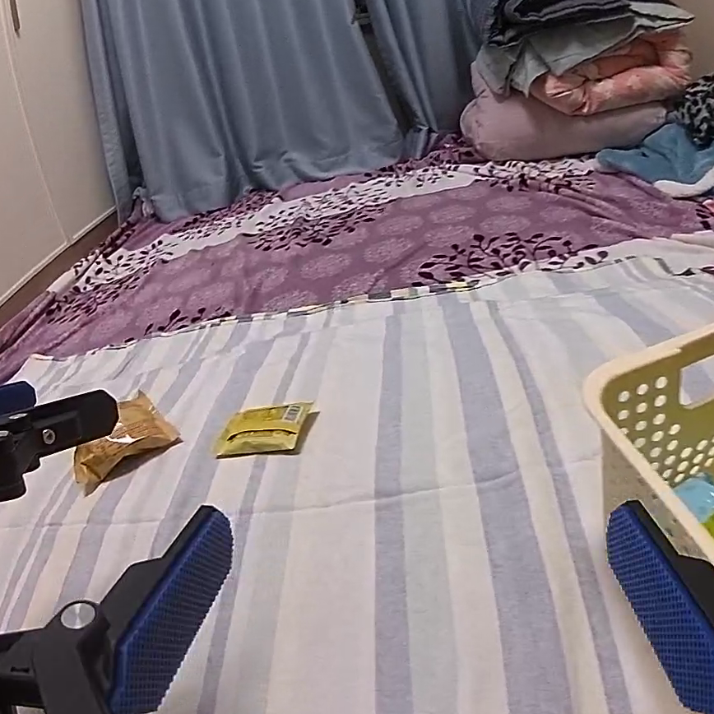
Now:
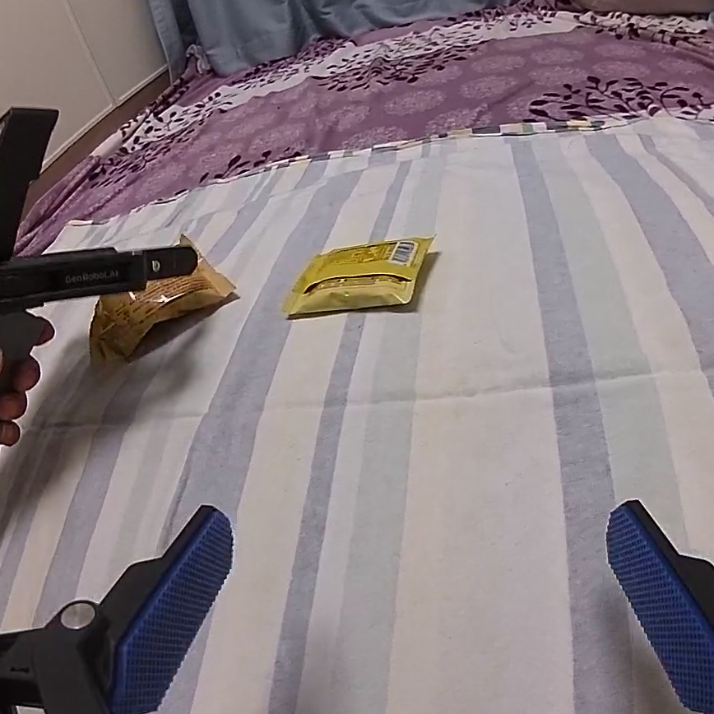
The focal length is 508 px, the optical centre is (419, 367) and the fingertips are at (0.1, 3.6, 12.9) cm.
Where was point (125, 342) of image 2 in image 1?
[101, 468]
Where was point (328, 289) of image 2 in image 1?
[243, 439]
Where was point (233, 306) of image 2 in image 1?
[178, 447]
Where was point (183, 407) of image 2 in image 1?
[146, 515]
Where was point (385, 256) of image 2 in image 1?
[280, 416]
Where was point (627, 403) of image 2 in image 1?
[419, 507]
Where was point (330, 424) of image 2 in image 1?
[242, 526]
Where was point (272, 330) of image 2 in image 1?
[206, 465]
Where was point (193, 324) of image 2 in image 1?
[151, 459]
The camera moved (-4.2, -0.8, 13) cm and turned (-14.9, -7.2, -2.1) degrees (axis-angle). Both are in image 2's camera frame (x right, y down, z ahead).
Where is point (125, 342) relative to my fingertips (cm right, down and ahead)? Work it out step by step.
In image 1: (101, 468)
Lens distortion: too large to triangulate
Estimated depth ≈ 28.2 cm
Right of the camera ≈ -18.6 cm
Down from the camera ≈ -1.6 cm
From the fingertips = (right, down, depth) - fingertips = (-18.6, -1.6, 28.2) - (0.1, 3.6, 12.9) = (-18.7, -5.2, 15.3) cm
Would the fingertips close on that exact spot? no
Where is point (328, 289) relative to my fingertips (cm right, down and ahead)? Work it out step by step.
In image 1: (243, 439)
Lens distortion: too large to triangulate
Estimated depth ≈ 26.3 cm
Right of the camera = (x - centre x) * depth / focal length = (328 - 419) * 26.3 / 508 = -4.7 cm
Down from the camera = (y - centre y) * depth / focal length = (289 - 367) * 26.3 / 508 = -4.0 cm
From the fingertips = (right, down, depth) - fingertips = (-4.7, -4.0, 26.3) - (0.1, 3.6, 12.9) = (-4.8, -7.6, 13.4) cm
Would the fingertips close on that exact spot? no
